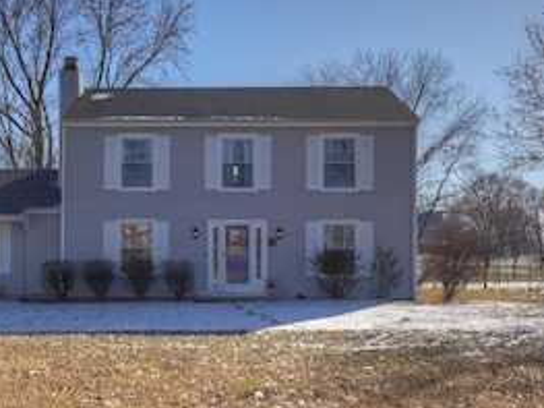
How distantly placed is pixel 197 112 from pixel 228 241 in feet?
11.1

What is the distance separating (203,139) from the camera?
60.4ft

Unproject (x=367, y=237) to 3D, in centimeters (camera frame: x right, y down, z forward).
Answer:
(232, 84, 1885)

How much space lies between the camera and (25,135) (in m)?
29.0

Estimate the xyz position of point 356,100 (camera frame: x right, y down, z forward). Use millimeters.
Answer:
(2218, -2787, 20402)

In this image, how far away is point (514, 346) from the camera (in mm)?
10134

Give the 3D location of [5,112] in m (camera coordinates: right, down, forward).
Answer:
(-10.81, -3.69, 28.68)

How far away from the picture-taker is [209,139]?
18420 millimetres

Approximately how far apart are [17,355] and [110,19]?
23.2 meters

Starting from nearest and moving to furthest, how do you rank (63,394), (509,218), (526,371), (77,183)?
(63,394)
(526,371)
(77,183)
(509,218)

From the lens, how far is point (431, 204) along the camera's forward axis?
34244mm

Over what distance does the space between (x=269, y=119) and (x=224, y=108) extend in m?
1.38

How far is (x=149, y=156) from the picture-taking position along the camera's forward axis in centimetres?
1826

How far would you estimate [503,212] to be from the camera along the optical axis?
62232 mm

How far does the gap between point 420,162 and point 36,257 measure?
20383 millimetres

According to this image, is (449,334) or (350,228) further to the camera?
(350,228)

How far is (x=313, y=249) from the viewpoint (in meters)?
18.6

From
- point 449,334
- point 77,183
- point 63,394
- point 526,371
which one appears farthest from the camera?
point 77,183

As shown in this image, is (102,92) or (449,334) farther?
(102,92)

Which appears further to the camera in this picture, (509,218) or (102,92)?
(509,218)

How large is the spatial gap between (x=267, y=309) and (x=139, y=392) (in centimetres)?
879

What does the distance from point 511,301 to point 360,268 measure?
3928mm

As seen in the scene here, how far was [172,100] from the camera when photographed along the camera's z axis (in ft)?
64.6
